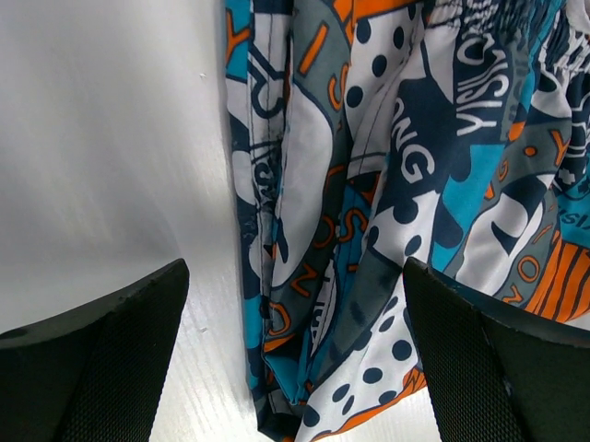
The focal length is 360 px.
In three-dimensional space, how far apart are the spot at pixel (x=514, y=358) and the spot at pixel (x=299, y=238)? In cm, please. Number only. 10.3
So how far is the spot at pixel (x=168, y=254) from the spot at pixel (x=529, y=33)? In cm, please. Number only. 18.8
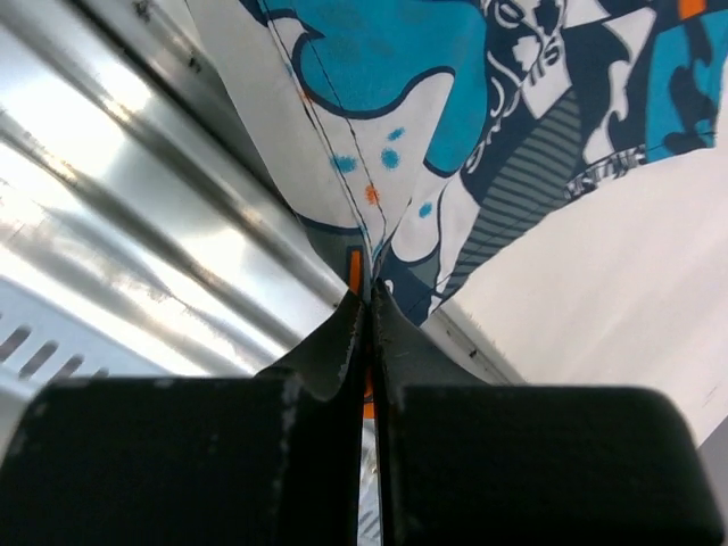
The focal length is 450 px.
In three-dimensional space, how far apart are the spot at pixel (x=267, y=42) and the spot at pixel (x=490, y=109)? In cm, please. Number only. 11.9
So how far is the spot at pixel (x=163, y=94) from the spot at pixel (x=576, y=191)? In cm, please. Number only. 24.3
